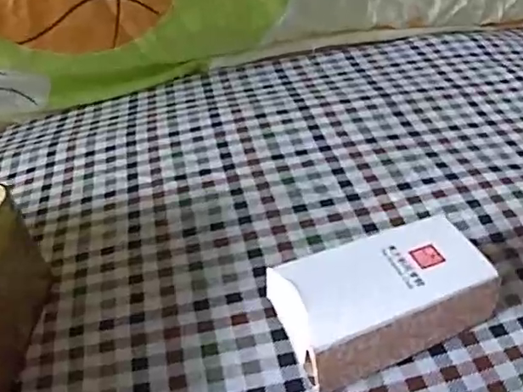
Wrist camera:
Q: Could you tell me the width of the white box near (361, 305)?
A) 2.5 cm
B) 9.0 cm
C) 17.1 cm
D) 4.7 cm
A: D
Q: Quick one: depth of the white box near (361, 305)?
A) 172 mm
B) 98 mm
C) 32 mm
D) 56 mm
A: A
